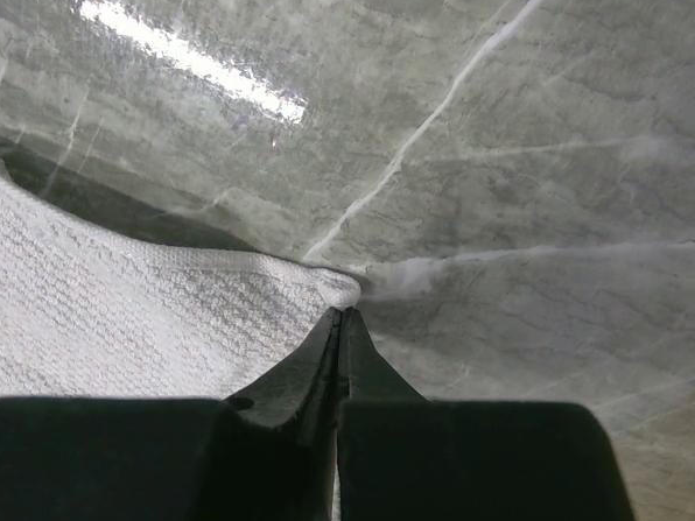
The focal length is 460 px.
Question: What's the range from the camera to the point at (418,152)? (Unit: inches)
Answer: About 4.6 inches.

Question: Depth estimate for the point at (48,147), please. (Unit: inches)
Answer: About 5.7 inches from the camera.

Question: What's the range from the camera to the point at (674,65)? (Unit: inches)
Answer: It's 3.7 inches away.

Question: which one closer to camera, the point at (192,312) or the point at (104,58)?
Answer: The point at (104,58) is in front.

